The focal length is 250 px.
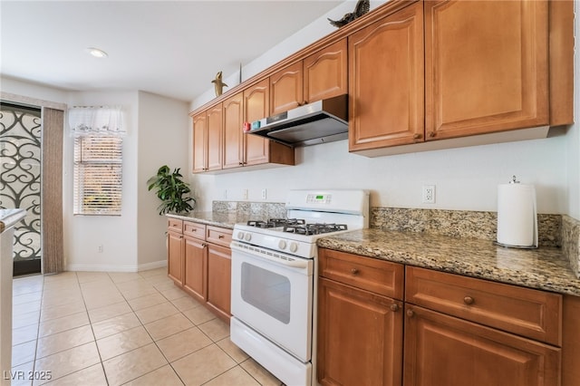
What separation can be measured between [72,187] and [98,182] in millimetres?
397

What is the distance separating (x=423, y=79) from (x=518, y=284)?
1029 millimetres

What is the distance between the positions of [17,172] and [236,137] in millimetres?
3269

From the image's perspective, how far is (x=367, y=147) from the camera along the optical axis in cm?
153

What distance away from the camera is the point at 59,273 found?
11.6 feet

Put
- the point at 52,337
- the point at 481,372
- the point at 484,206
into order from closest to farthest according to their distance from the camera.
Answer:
1. the point at 481,372
2. the point at 484,206
3. the point at 52,337

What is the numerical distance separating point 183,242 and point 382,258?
230cm

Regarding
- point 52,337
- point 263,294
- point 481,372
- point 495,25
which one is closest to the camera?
point 481,372

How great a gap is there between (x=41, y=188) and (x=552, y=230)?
522cm

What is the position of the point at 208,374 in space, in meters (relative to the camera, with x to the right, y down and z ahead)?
(-0.52, 1.17, 1.59)

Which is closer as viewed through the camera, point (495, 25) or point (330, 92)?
point (495, 25)

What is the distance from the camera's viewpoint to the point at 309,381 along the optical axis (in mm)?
1361

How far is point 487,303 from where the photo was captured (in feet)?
2.82

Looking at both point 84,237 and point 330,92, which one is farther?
point 84,237

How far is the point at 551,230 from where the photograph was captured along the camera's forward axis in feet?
3.89

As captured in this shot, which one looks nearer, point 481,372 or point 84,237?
point 481,372

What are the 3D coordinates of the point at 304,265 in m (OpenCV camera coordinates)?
(0.08, 0.40, 1.35)

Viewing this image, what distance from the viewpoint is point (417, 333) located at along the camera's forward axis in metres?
1.02

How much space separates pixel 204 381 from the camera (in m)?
1.53

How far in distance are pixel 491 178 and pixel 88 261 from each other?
16.0ft

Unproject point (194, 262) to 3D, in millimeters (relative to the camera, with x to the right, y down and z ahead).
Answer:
(-983, 713, 2537)

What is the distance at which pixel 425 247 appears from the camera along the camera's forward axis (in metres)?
1.14

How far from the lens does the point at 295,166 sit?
2.41 meters
